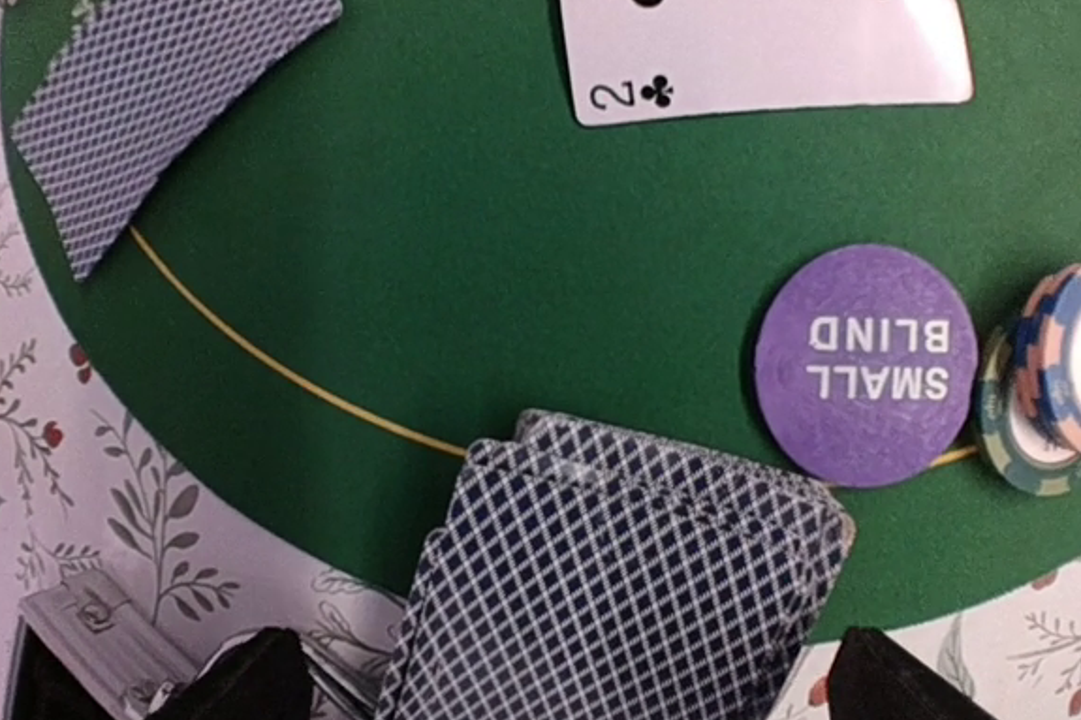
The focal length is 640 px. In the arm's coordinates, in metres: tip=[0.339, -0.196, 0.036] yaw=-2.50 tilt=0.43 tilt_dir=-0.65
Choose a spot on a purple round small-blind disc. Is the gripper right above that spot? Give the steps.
Purple round small-blind disc: at (867, 346)
Where the gripper would land: (574, 657)
Error right in the picture ≈ 0.053 m
Error up in the picture ≈ 0.051 m
Picture right, in the arm's axes = (cos(yaw), sin(yaw)) = (cos(-2.50), sin(-2.50)) = (-0.801, -0.598)
Picture up, in the arm's axes = (-sin(yaw), cos(yaw)) = (0.598, -0.801)
Move = error right · picture right + error up · picture up = 0.053 · (-0.801, -0.598) + 0.051 · (0.598, -0.801) = (-0.012, -0.073) m
New position = tip + move = (0.339, -0.196) + (-0.012, -0.073) = (0.327, -0.269) m
Distance to move = √((-0.012)² + (-0.073)²) = 0.074 m
Lined up (within 0.02 m)? 0.074 ≥ 0.02, so no
